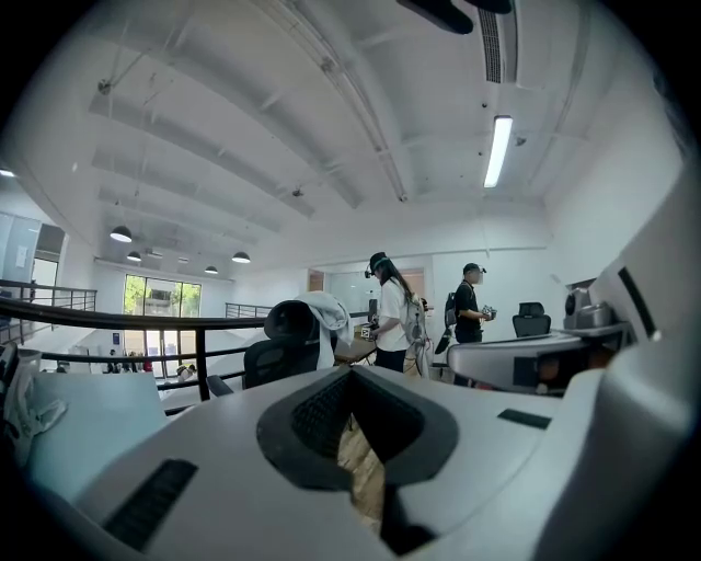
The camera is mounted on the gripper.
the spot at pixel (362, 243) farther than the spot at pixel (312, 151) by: 1.40 meters
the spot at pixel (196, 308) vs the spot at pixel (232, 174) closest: The spot at pixel (232, 174)
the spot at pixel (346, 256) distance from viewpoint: 4.01 meters
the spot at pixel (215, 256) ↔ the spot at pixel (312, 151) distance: 6.41 meters
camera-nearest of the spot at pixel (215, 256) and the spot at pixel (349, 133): The spot at pixel (349, 133)
